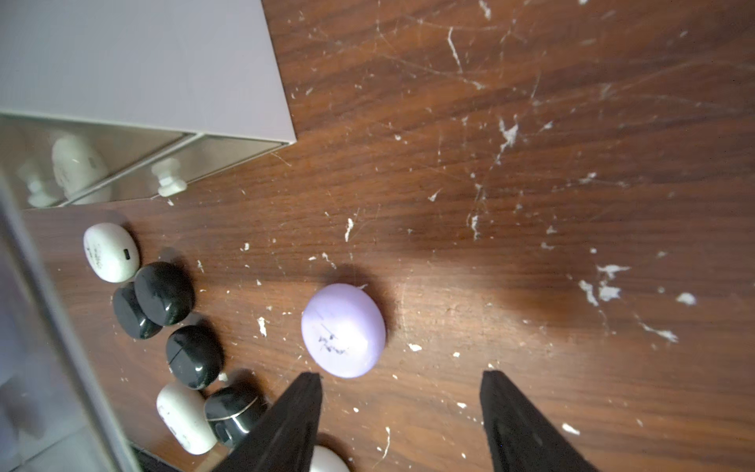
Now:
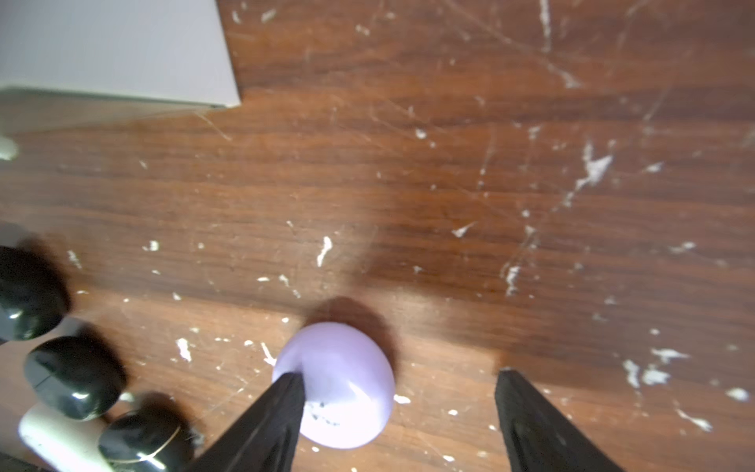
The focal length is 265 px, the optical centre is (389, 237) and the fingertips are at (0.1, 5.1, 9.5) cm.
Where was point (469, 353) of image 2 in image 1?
[457, 295]
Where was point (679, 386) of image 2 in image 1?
[633, 299]
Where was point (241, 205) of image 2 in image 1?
[297, 206]
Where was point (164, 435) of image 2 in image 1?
[247, 400]
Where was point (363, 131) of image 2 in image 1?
[364, 143]
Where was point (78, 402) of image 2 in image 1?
[195, 373]
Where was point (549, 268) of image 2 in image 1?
[498, 212]
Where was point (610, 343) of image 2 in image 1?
[562, 267]
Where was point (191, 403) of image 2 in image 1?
[266, 376]
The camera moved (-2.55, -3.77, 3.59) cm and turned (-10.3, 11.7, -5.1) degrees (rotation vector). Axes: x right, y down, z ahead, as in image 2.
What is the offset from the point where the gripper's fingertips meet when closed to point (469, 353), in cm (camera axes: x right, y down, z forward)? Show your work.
Match in image 1: (457, 295)
Lens distortion: small
Corrected for the turn = (457, 295) rotated by (10.3, -11.7, 5.1) degrees = (397, 249)
Disparity in y = 249 - 353 = -104 px
Pixels from centre = 249 - 237 = 12 px
Depth = (focal length * move down - pixels from centre * move ahead) / disparity = (265 * (-3.77) - 12 * 3.59) / (-104) = (-999.05 - 43.08) / (-104) = -1042.13 / (-104) = 10.0 cm
Right of the camera ≈ 3.0 cm
Down from the camera ≈ 4.1 cm
Offset = (right, down, depth) - fingertips = (3.0, 4.1, 10.0) - (0.1, 5.1, 9.5) = (2.9, -1.0, 0.5) cm
Is that point where the fingertips would close? maybe
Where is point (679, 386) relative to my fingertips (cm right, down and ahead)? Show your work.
Match in image 1: (633, 299)
Lens distortion: small
Corrected for the turn = (633, 299) rotated by (10.3, -11.7, 5.1) degrees = (540, 261)
Disparity in x = 540 - 679 = -139 px
Pixels from centre = 540 - 389 = 151 px
Depth = (focal length * move right - pixels from centre * move ahead) / disparity = (265 * (-2.55) - 151 * 3.59) / (-139) = (-675.75 - 542.09) / (-139) = -1217.84 / (-139) = 8.8 cm
Right of the camera ≈ 9.7 cm
Down from the camera ≈ 4.7 cm
Offset = (right, down, depth) - fingertips = (9.7, 4.7, 8.8) - (0.1, 5.1, 9.5) = (9.6, -0.4, -0.7) cm
Is that point where the fingertips would close? no
